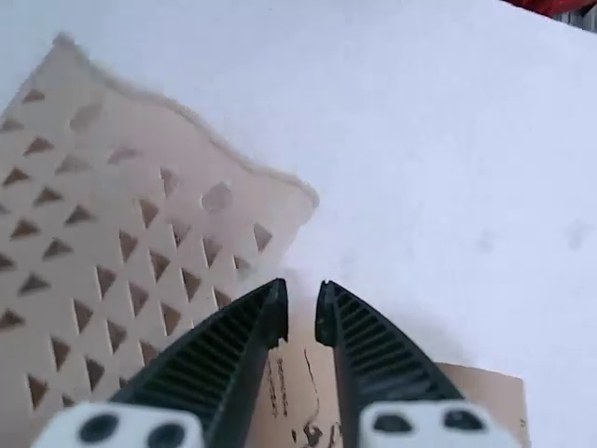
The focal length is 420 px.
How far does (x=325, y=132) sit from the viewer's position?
0.901ft

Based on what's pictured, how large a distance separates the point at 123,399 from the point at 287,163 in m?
0.20

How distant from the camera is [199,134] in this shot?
26.4 centimetres

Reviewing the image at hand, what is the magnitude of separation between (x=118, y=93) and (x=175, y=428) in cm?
24.3

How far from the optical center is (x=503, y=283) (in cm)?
26.4

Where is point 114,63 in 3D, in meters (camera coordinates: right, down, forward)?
(-0.123, -0.102, 0.269)

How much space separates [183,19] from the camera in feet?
0.92

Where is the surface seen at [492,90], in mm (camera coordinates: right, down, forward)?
(128, -93, 293)

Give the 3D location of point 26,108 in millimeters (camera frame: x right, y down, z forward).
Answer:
(-168, -69, 251)

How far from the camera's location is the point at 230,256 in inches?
9.83

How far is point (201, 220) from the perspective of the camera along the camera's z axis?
25.2 cm

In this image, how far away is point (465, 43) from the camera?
298 millimetres

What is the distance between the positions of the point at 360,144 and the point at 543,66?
0.486ft

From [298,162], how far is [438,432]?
21.3cm

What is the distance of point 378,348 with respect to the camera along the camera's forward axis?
0.10m

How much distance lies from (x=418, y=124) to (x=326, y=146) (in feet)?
0.21

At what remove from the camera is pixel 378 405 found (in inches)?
3.07

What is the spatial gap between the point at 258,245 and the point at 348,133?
9.5 cm
